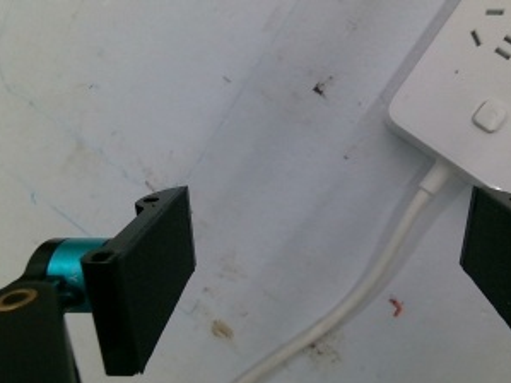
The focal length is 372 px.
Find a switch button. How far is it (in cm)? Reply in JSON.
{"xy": [491, 113], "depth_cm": 17.4}
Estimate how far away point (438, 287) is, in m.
0.214
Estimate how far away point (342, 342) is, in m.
0.228
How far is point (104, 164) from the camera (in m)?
0.249
